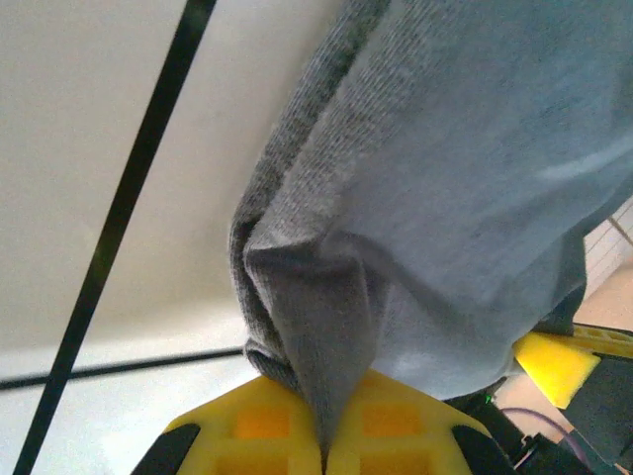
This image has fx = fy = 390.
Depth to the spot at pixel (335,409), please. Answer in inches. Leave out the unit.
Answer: 2.7
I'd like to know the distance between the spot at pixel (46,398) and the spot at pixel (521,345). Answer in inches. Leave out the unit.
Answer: 8.5
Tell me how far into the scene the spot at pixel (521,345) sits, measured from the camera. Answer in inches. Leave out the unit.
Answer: 8.4
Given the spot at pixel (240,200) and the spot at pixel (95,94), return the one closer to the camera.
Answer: spot at pixel (95,94)
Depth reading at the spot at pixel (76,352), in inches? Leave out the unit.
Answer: 3.3
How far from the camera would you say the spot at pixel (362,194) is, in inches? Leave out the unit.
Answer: 3.7
